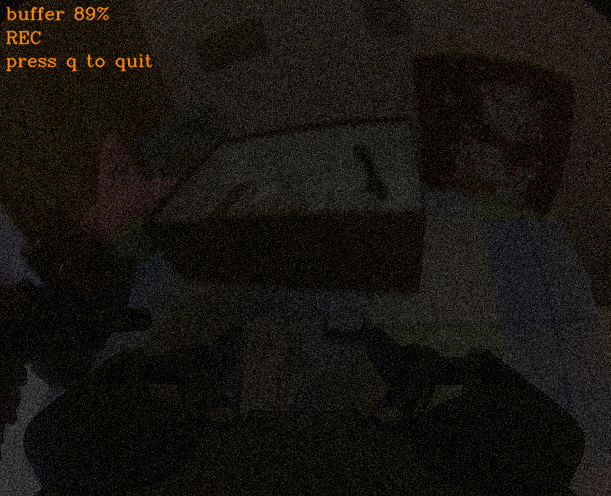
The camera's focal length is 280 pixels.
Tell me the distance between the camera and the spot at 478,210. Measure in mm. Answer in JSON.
{"value_mm": 367}
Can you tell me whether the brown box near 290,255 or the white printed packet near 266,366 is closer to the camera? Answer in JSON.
{"value": "white printed packet"}
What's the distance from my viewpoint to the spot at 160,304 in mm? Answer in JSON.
{"value_mm": 395}
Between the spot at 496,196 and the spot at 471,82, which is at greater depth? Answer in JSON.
{"value": "spot at 496,196"}
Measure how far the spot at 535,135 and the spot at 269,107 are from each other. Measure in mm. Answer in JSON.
{"value_mm": 547}
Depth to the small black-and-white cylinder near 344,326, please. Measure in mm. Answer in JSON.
{"value_mm": 279}
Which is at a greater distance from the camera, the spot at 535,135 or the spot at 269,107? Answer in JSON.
{"value": "spot at 269,107"}
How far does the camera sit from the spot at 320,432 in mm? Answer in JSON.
{"value_mm": 52}
